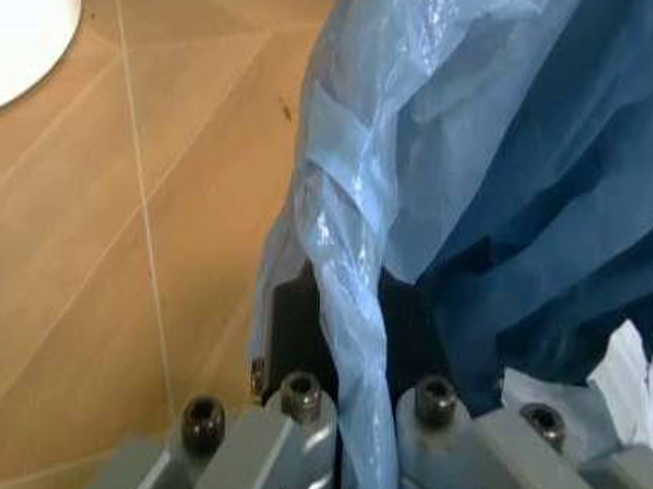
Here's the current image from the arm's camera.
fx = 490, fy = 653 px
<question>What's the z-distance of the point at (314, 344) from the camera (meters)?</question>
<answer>Estimated at 0.103 m.</answer>
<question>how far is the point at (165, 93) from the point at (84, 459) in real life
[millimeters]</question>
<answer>Somewhere around 340 mm.</answer>
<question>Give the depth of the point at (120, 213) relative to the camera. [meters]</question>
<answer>Depth: 0.500 m.</answer>
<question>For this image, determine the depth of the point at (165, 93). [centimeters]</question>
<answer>I'd say 58.7 cm.</answer>
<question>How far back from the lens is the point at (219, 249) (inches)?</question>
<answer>Depth: 19.8 in.</answer>
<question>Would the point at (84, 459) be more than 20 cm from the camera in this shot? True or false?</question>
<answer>True.</answer>
